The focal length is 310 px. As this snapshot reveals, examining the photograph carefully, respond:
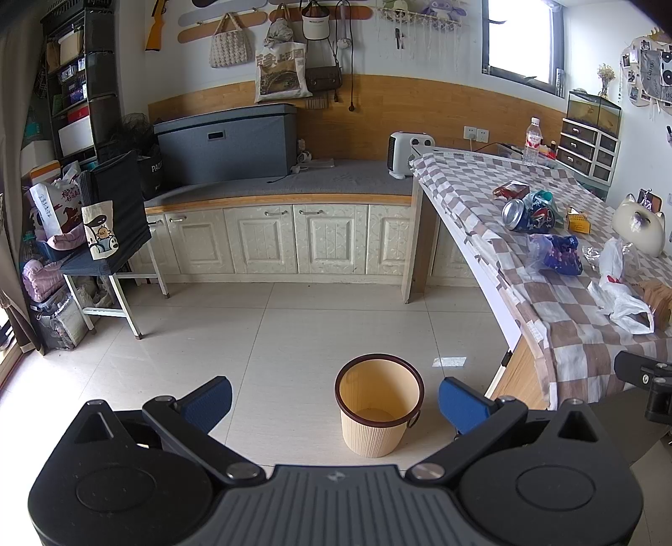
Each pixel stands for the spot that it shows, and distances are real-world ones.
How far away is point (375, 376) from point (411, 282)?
693 mm

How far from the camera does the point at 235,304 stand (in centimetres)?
150.6

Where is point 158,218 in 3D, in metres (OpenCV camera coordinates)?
(-0.922, -0.459, 1.402)

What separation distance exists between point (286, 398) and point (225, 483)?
1069 millimetres

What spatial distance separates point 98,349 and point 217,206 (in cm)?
93.9

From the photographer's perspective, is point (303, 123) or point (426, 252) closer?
point (426, 252)

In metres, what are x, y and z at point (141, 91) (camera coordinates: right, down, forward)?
(-1.235, -1.370, 1.354)

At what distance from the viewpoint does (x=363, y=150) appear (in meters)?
1.683

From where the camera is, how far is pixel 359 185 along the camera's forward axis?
4.278ft

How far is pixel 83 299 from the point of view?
4.117ft

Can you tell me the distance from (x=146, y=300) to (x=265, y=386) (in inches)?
38.49

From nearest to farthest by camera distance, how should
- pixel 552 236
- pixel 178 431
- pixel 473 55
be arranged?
pixel 178 431 → pixel 552 236 → pixel 473 55

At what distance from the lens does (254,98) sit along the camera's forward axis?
1493 mm

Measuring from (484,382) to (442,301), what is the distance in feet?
1.694

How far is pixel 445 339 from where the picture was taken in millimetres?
1297

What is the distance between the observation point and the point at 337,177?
4.675 feet

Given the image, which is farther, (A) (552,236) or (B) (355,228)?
(B) (355,228)

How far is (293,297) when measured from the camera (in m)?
1.540

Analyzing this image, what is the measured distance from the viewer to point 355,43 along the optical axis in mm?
1278

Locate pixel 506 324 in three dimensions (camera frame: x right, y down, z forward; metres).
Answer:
(0.271, 0.028, 0.445)

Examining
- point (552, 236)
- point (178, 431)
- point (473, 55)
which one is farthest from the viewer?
point (473, 55)

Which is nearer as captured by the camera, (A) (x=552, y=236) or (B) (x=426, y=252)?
(A) (x=552, y=236)

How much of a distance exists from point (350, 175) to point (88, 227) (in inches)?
47.33
